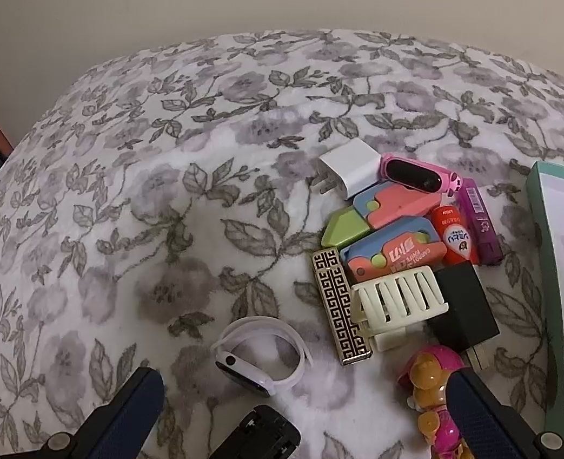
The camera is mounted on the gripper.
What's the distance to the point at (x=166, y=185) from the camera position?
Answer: Maybe 326 mm.
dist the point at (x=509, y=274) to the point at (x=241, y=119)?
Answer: Around 298 mm, point to point.
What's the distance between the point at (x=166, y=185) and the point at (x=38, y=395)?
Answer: Just about 246 mm.
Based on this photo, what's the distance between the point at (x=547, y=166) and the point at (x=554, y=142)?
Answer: Best guess: 97 mm.
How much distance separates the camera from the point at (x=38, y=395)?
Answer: 220 mm or so.
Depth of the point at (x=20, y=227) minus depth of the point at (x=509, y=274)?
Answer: 149 mm behind.
